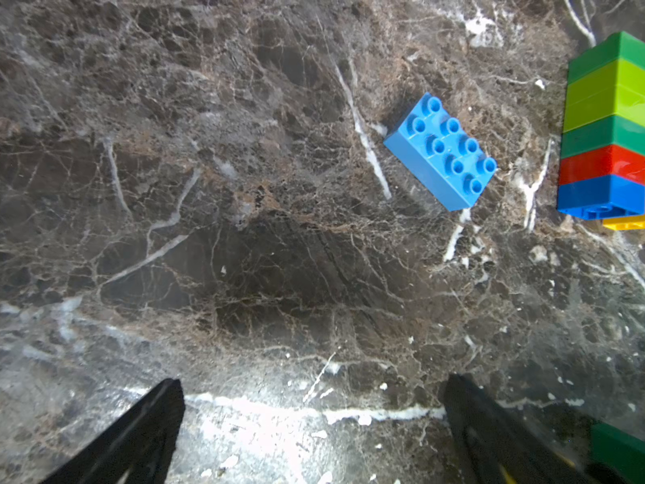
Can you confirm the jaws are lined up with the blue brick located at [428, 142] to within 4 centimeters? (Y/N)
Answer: N
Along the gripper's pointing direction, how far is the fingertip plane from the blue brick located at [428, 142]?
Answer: 0.102 meters forward.
